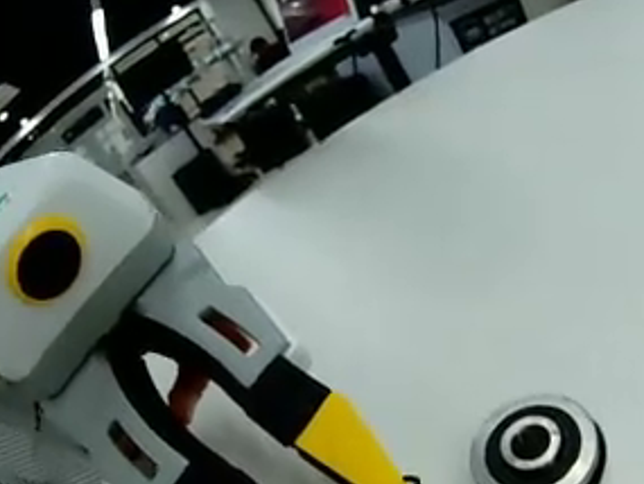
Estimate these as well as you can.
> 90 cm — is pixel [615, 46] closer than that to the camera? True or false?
True.
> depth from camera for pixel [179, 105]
322.7 cm.
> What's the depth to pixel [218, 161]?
324.6 cm.
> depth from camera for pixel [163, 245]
16.4 cm.
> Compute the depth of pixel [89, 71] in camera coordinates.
416.6 cm.
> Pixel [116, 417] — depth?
14.5 cm.
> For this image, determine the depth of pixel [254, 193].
59.2 cm.
